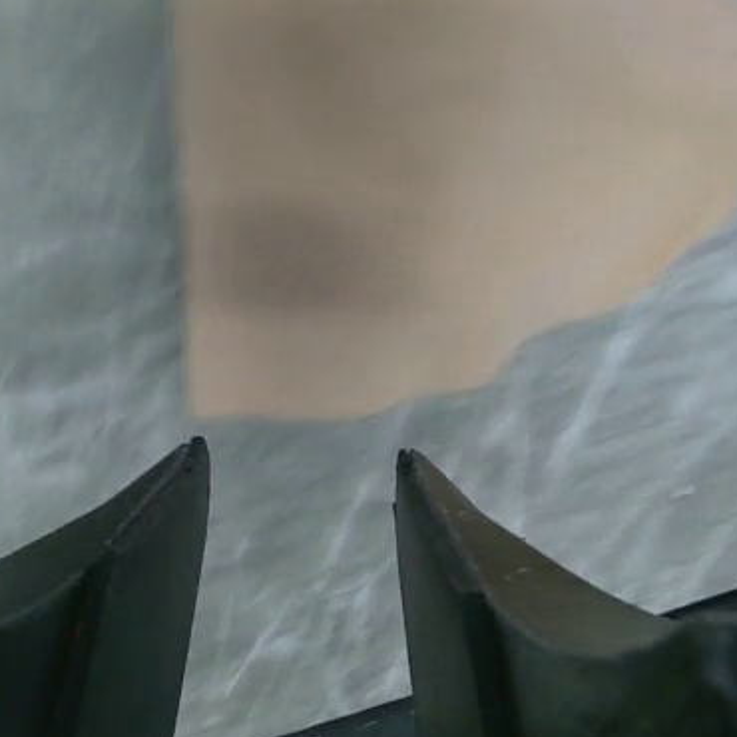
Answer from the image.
measured fingertip distance to the tan cloth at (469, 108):
13.6 cm.
